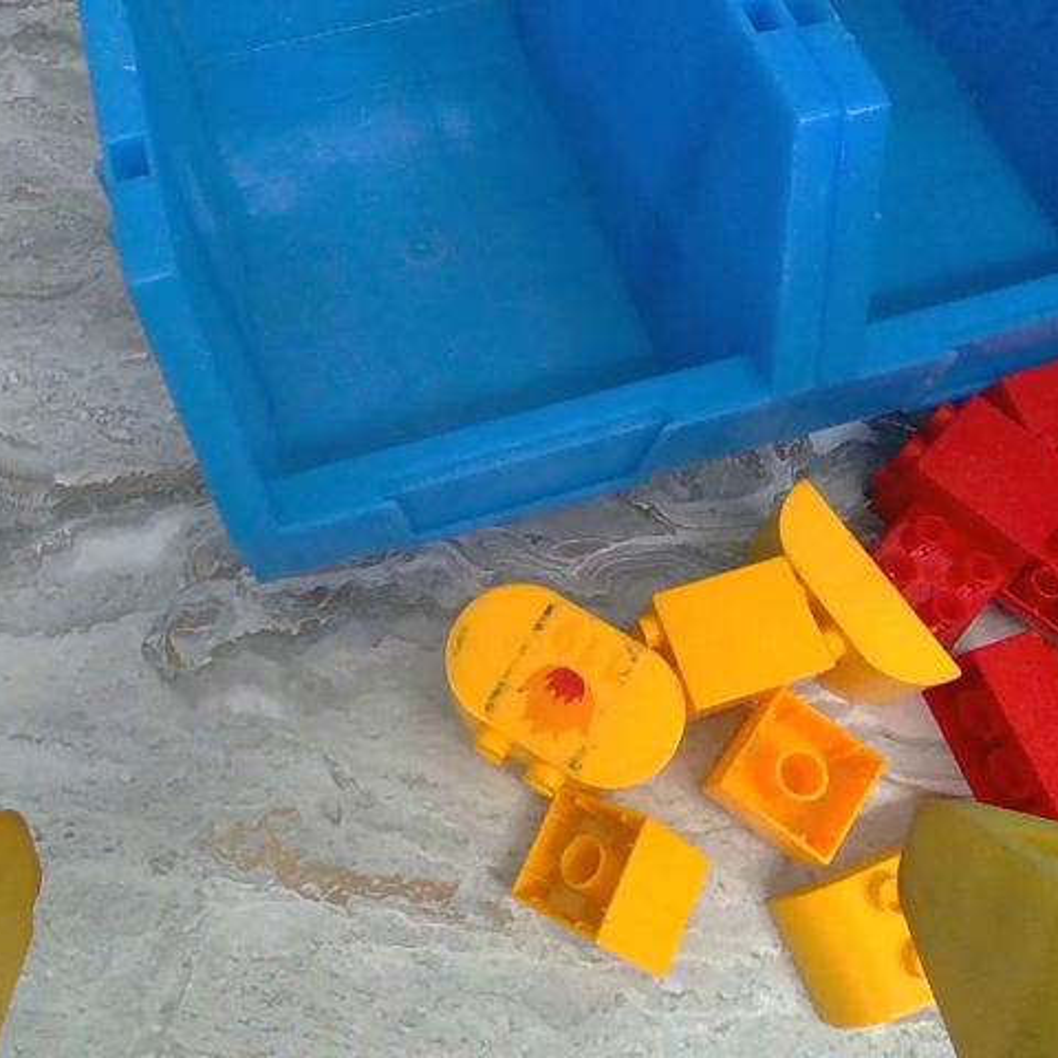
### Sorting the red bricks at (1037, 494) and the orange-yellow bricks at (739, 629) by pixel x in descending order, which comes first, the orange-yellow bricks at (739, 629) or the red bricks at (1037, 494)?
The red bricks.

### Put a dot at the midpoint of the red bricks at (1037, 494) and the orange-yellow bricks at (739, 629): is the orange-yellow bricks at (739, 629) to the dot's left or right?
Left.

